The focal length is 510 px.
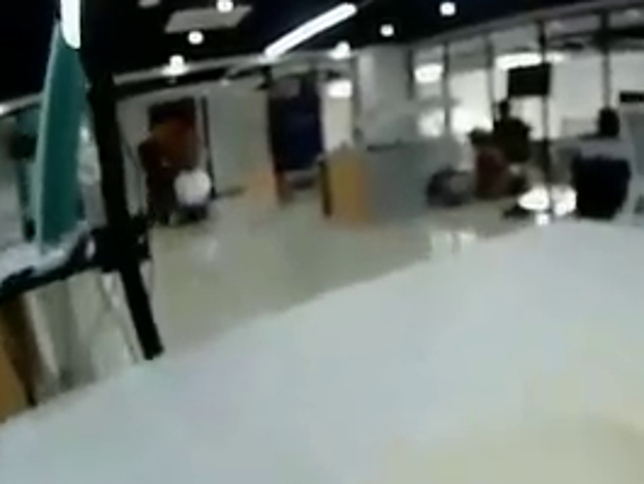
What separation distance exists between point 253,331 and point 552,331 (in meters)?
0.360

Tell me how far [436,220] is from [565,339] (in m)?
4.829

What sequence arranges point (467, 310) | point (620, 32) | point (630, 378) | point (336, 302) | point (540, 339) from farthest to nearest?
point (620, 32) > point (336, 302) > point (467, 310) > point (540, 339) > point (630, 378)

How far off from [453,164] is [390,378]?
214.55 inches

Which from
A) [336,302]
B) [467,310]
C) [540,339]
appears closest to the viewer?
[540,339]

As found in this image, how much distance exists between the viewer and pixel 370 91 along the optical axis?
5.941 metres

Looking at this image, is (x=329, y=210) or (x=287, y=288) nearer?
(x=287, y=288)

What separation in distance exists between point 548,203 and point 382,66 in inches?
100.35

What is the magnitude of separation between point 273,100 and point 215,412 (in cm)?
612.5

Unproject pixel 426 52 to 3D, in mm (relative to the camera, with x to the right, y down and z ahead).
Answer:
(1086, -2235, 5708)

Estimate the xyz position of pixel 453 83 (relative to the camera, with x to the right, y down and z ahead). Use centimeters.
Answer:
(142.8, -186.5, 570.6)

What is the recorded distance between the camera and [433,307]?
60.3 cm

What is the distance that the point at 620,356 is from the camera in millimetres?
391

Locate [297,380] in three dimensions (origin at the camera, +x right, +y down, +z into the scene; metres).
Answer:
(-0.028, 0.130, 0.487)

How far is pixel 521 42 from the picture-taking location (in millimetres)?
5358

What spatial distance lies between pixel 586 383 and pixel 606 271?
31.5cm

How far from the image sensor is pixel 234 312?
11.614 ft

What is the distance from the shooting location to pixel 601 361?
392 mm

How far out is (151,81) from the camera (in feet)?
20.797

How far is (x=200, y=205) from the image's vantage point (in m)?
6.479

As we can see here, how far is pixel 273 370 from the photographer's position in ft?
1.701

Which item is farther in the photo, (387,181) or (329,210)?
(329,210)

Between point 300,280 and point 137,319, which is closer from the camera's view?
point 137,319
